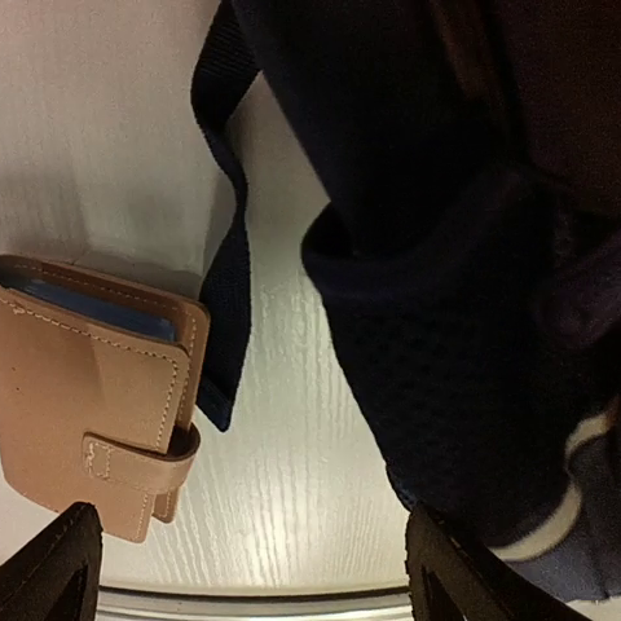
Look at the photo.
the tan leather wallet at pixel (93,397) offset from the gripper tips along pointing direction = 4.1 cm
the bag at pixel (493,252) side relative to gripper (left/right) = right
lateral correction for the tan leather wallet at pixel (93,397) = left by 5.2 cm
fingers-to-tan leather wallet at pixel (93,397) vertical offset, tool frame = up by 0.5 cm
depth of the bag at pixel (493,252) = 5.6 cm
